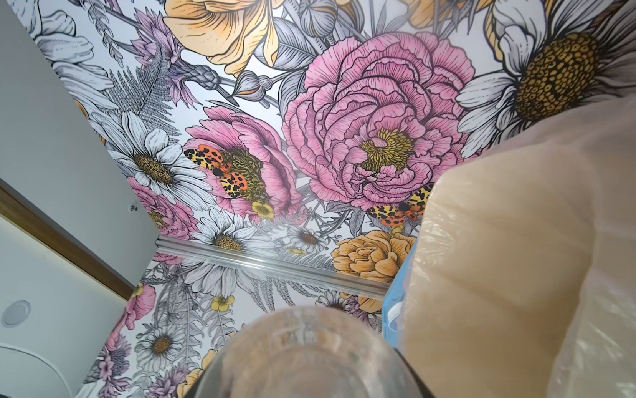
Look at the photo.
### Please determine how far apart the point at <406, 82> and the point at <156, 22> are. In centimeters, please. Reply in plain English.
My estimate is 37.6 centimeters.

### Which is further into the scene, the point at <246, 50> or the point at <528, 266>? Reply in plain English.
The point at <246, 50>, it's more distant.

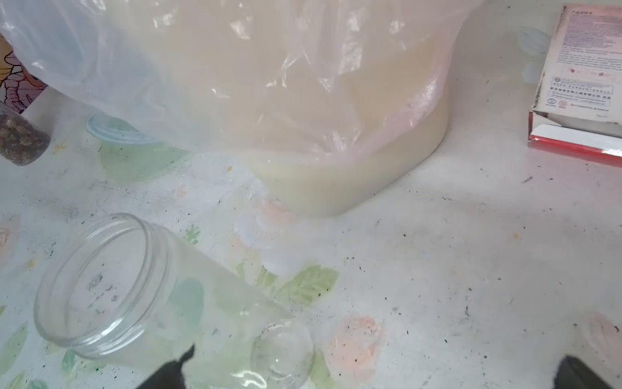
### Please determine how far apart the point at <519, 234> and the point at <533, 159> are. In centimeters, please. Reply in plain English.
My estimate is 6.7 centimeters.

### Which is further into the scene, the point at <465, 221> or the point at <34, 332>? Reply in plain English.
The point at <34, 332>, it's more distant.

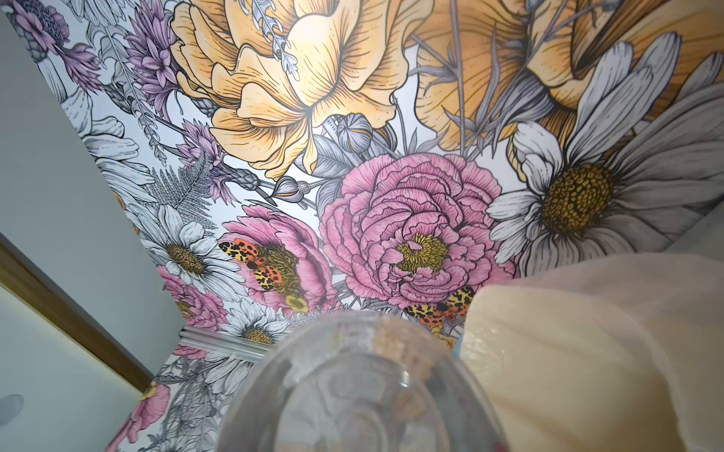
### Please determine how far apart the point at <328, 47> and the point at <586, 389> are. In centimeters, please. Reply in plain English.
My estimate is 44.1 centimeters.

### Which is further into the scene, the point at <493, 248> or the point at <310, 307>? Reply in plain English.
The point at <310, 307>, it's more distant.

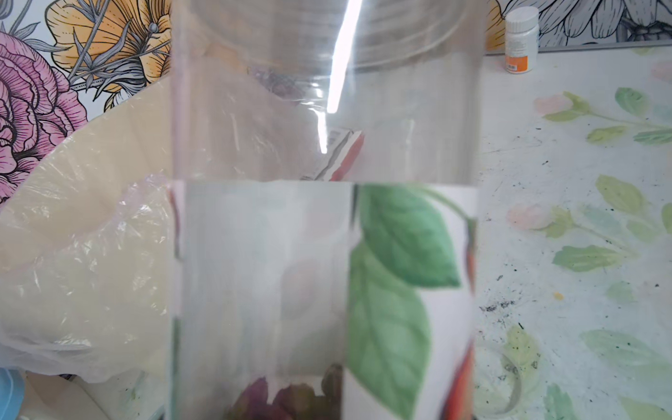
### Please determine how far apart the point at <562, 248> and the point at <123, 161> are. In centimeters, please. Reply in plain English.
My estimate is 47.8 centimeters.

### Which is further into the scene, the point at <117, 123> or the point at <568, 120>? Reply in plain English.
The point at <568, 120>, it's more distant.

